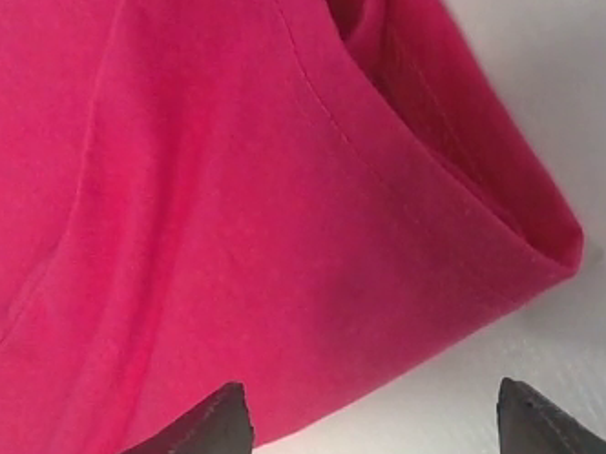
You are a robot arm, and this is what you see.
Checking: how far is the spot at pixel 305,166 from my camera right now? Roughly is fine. 7 in.
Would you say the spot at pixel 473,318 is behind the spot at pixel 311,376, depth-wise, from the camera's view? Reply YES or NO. NO.
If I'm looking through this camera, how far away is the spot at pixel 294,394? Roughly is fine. 8 in.
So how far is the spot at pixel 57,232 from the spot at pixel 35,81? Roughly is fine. 2 in.
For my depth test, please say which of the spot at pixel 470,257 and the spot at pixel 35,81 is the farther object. The spot at pixel 35,81.
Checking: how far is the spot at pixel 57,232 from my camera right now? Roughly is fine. 9 in.
